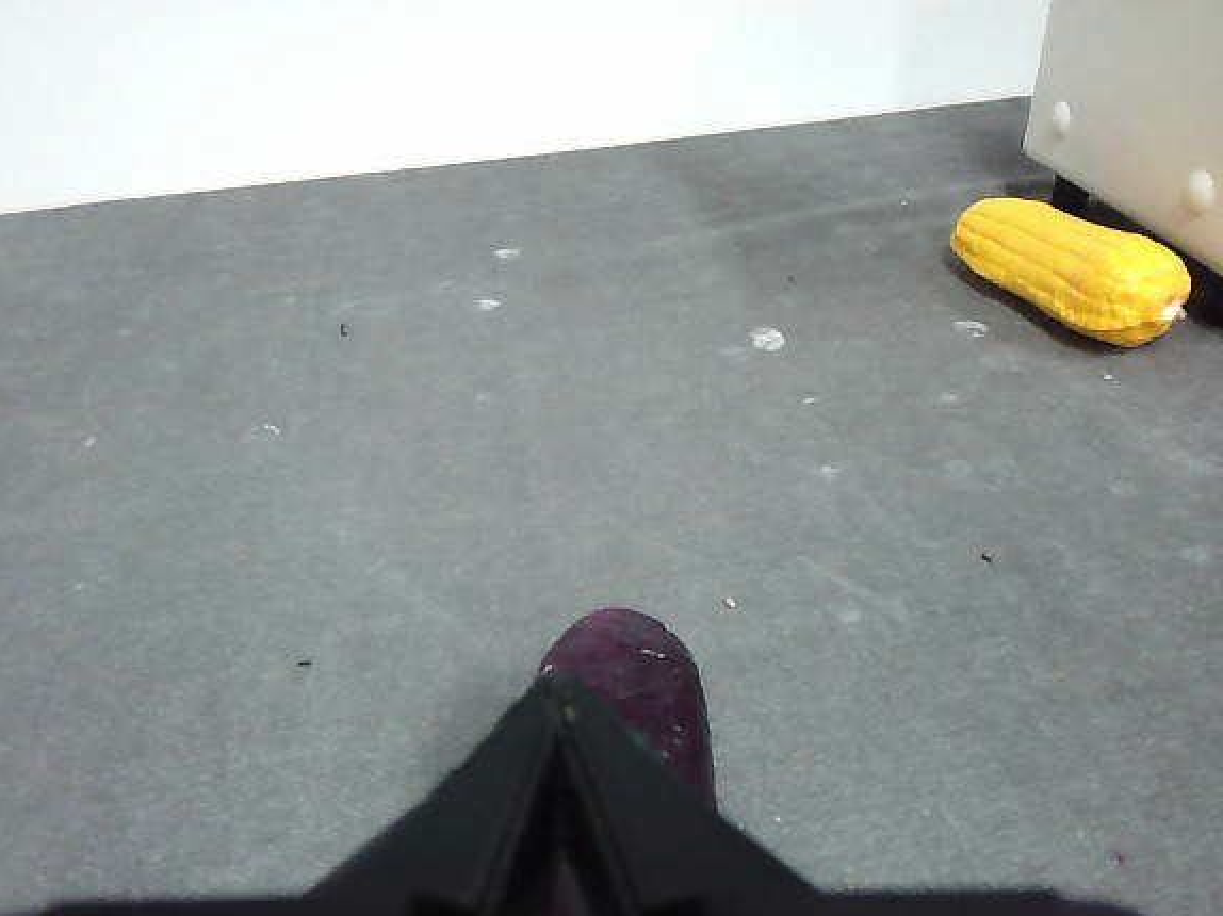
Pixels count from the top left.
Judging by the image, how wide do you think the yellow bumpy corn cob is in cm?
=> 4.8 centimetres
